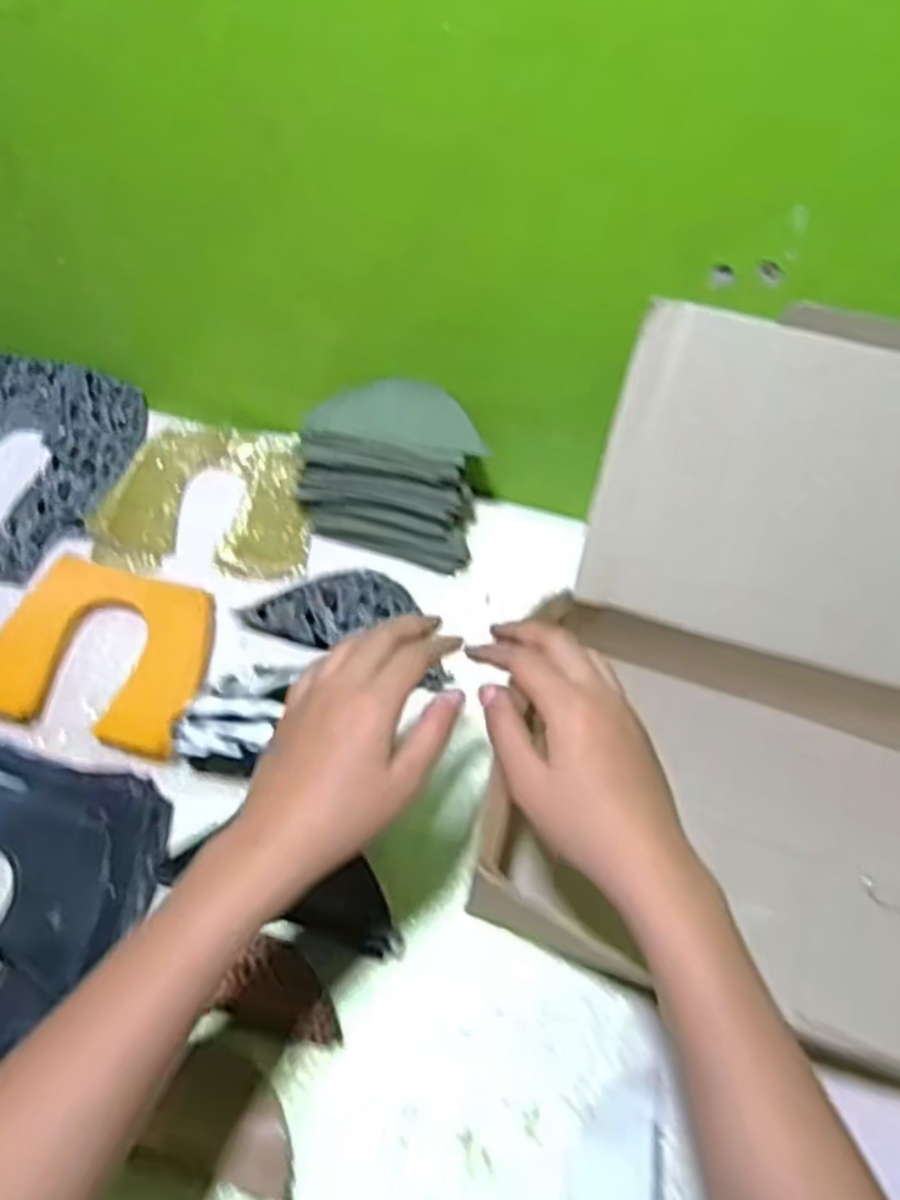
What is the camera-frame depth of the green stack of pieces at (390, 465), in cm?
68.2
